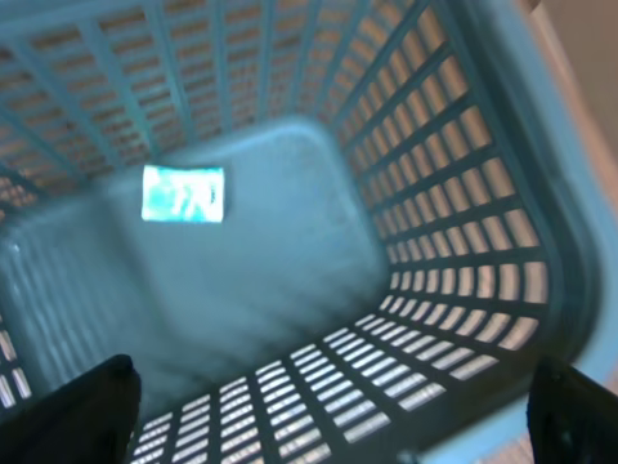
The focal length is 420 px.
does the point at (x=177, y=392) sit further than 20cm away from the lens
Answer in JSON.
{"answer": true}

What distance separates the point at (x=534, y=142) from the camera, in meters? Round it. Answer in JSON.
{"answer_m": 0.22}

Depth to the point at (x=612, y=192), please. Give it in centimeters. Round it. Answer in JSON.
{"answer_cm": 56}

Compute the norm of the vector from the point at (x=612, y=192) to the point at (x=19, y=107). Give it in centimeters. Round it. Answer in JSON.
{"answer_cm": 67}

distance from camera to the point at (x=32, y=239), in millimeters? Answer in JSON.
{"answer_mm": 397}

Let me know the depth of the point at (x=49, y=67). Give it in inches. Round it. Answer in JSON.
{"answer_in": 10}

